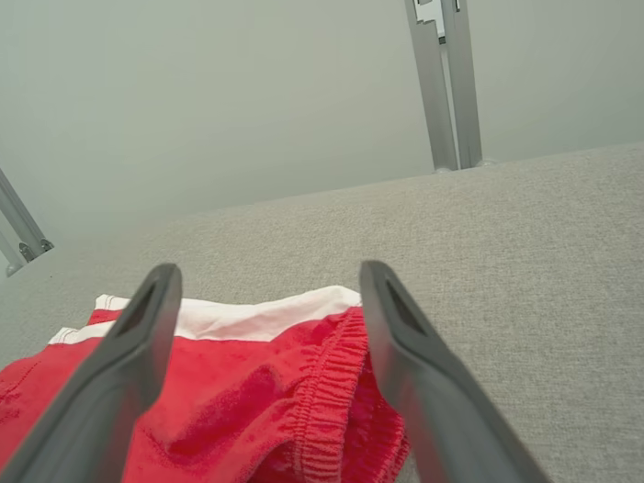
Q1. Which lies at the greater depth: the surface at (202, 151) or the surface at (595, 259)?
A1. The surface at (202, 151).

Q2. please estimate depth for the surface at (108, 226)
(in centimeters)
A2. Around 99.9 cm.

Q3. How far from the camera would you say the surface at (354, 142) is? (in centimeters)
A3. Around 77.5 cm.

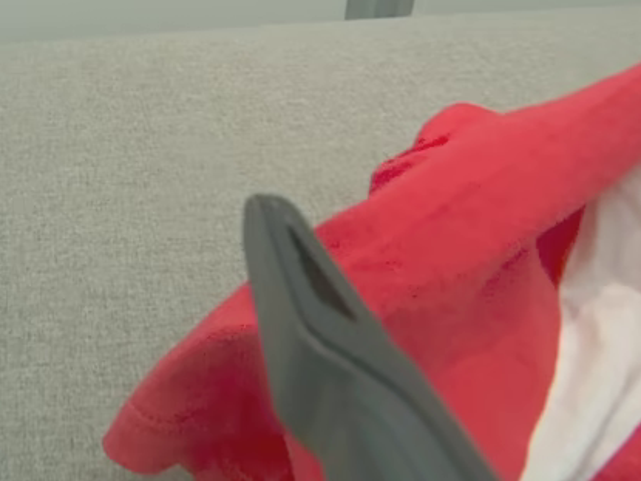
Q4. Which lies at the greater depth: the surface at (190, 464) or the surface at (403, 135)?
A4. The surface at (403, 135).

Q5. please estimate depth for the surface at (451, 160)
(in centimeters)
A5. Around 18.1 cm.

Q6. How far from the camera would you say the surface at (306, 342) is? (in centimeters)
A6. Around 8.6 cm.

